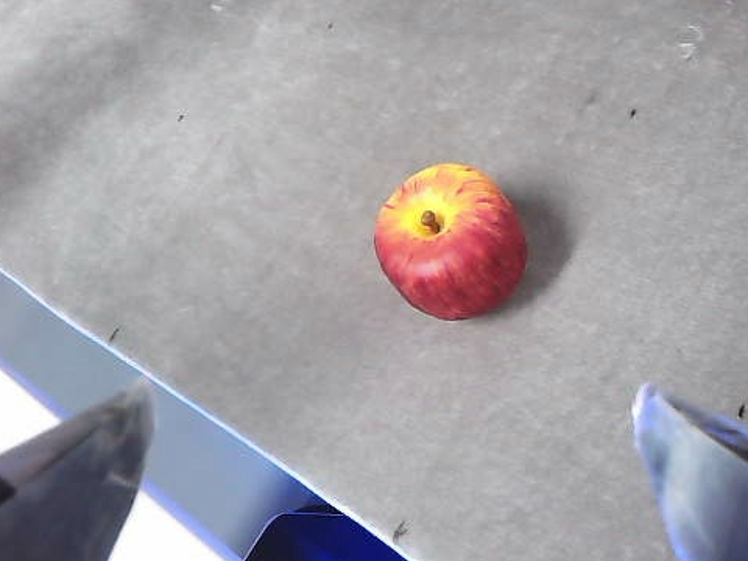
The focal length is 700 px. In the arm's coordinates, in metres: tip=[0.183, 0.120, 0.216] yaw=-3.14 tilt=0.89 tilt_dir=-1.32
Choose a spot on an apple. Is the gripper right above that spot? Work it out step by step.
Apple: at (451, 239)
Spot straight below the gripper: (528, 541)
Offset right in the picture ~ -0.018 m
Offset up in the picture ~ 0.120 m
Picture right, in the arm's axes = (cos(yaw), sin(yaw)) = (cos(-3.14), sin(-3.14)) = (-1.000, -0.002)
Picture up, in the arm's axes = (-sin(yaw), cos(yaw)) = (0.002, -1.000)
Move = offset right * picture right + offset up * picture up = -0.018 * (-1.000, -0.002) + 0.120 * (0.002, -1.000) = (0.018, -0.120) m
Target = tip + move = (0.183, 0.120) + (0.018, -0.120) = (0.201, 0.000) m
Length of the move = sqrt(0.018**2 + (-0.120)**2) = 0.121 m
Lined up (within 0.02 m)? 0.121 >= 0.02, so no
